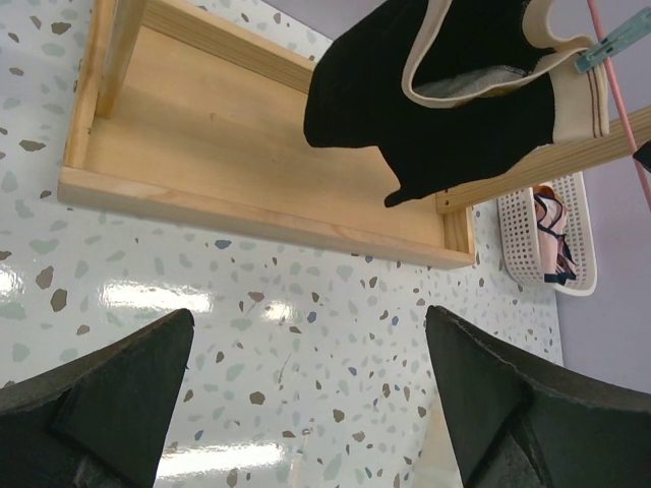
Query: Quick one: point (x=450, y=19) or point (x=626, y=372), which is farther out from the camera?
Result: point (x=626, y=372)
Query: Estimate how far from the lens point (x=526, y=323) is. Give it in inches.
Result: 31.3 inches
Query: Estimate the real-world distance between point (x=619, y=44) and point (x=568, y=316). Give it in inches.
Result: 29.4 inches
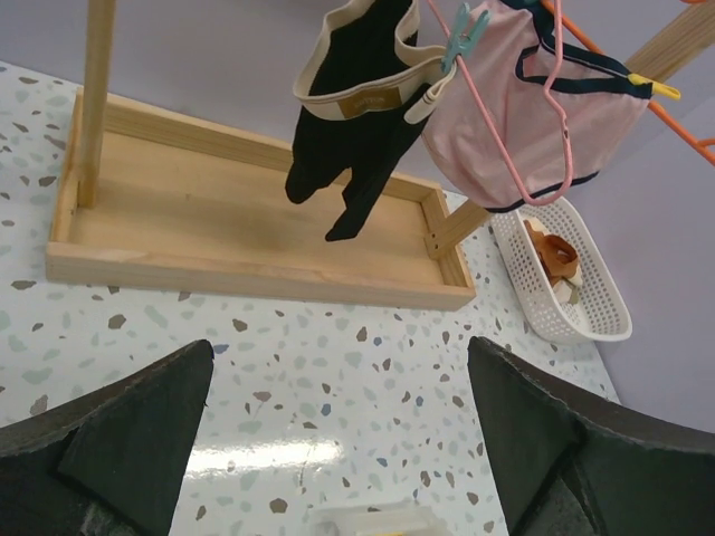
Query: Quick one: point (x=698, y=310) or point (x=196, y=484), which is farther out from the camera?
Result: point (x=698, y=310)
Query: Estimate how far from the lens point (x=256, y=87) is. Give it in inches.
Result: 24.7 inches
Query: Estimate the real-world distance between point (x=216, y=411) and point (x=196, y=484). Give it in inches.
Result: 2.8 inches
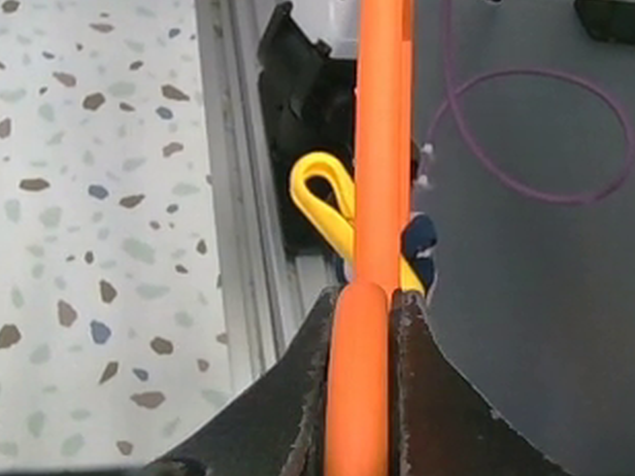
Query: Quick one: point (x=143, y=87) or point (x=87, y=367), which is farther out from the camera?
Result: point (x=143, y=87)
Query: Estimate how far from the lens point (x=473, y=417) is. Give it in inches.
Result: 3.4 inches
Query: Estimate the real-world distance between point (x=87, y=367) and point (x=240, y=42). Give it in inches.
Result: 14.0 inches
